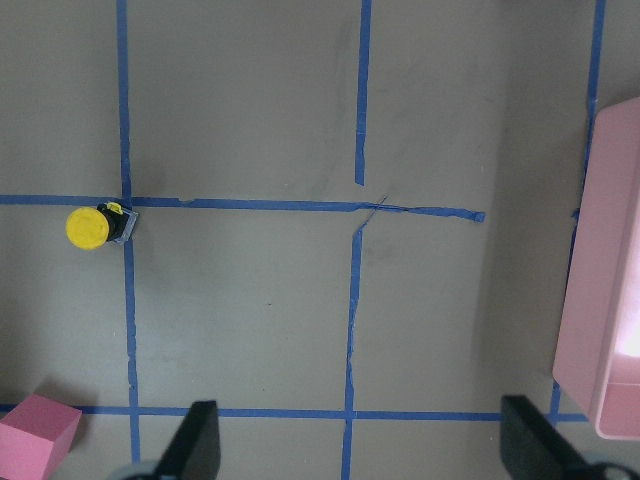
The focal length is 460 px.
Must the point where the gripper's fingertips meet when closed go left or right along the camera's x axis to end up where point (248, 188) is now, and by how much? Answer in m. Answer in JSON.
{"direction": "left", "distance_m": 0.088}

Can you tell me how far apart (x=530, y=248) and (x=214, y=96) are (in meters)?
0.364

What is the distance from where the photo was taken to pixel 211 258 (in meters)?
0.491

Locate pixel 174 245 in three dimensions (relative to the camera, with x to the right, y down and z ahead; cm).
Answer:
(-15.5, 0.4, 48.9)

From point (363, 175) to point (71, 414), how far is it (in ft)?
1.338

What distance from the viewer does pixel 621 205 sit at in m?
0.415

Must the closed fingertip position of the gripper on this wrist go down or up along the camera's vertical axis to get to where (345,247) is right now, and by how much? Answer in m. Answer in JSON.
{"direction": "up", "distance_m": 0.052}

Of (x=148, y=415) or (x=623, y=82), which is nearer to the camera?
(x=623, y=82)

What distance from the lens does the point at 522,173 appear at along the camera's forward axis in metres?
0.481

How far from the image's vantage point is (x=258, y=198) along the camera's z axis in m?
0.482

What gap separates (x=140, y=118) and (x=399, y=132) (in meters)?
0.262

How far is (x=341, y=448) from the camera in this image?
1.735ft

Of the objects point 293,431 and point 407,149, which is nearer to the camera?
point 407,149

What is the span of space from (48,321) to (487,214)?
0.483 m

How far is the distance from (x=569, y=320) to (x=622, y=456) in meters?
0.195

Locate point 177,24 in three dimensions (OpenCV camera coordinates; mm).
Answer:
(-141, -212, 453)

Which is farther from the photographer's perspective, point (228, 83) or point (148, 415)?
point (148, 415)

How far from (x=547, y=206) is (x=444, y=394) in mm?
233

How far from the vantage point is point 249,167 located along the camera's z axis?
1.564 feet

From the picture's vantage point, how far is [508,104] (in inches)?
18.50

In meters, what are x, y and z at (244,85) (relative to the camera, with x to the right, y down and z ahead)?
(-0.077, -0.156, 0.463)

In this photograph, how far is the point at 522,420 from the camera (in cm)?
12.9

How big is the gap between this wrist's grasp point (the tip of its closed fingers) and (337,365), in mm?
361

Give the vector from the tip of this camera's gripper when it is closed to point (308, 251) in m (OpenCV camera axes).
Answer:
(-0.026, -0.047, 0.331)

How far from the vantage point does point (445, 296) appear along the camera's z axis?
0.502 metres
